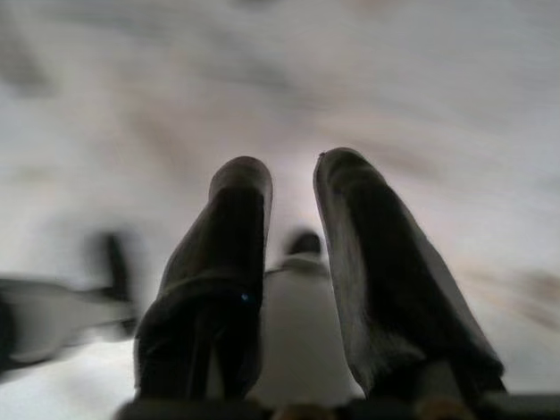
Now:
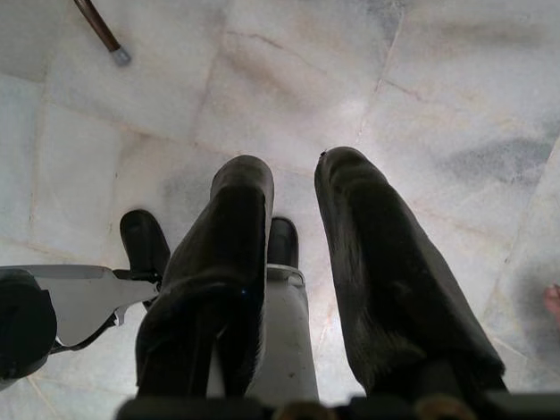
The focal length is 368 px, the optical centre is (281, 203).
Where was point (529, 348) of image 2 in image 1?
out of view
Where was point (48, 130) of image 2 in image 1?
out of view
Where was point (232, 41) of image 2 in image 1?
[138, 100]
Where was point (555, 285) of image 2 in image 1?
hidden
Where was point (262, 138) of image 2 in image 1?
[146, 200]
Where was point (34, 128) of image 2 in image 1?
out of view
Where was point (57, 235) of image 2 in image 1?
out of view
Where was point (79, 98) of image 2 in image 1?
out of view
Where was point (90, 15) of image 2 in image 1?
out of view
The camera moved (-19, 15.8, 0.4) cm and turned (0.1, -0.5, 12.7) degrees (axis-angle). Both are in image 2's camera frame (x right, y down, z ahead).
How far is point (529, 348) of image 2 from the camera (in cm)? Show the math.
In image 1: out of view, so can't triangulate
Depth ≈ 65.1 cm
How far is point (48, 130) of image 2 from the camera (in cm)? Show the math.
In image 1: out of view, so can't triangulate
Depth ≈ 64.5 cm
